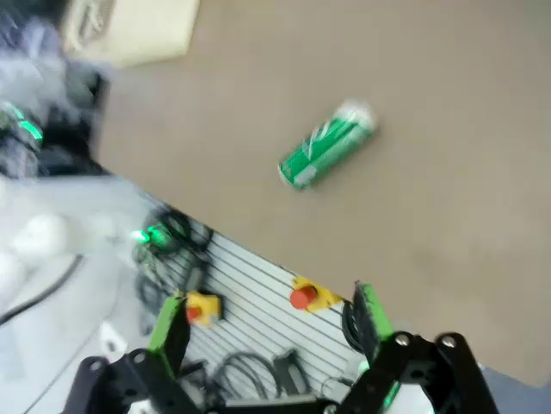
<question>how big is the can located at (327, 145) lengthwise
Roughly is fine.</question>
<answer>149 mm</answer>
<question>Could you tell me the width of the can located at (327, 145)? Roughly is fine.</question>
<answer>51 mm</answer>
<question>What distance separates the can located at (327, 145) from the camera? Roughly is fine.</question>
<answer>368 mm</answer>
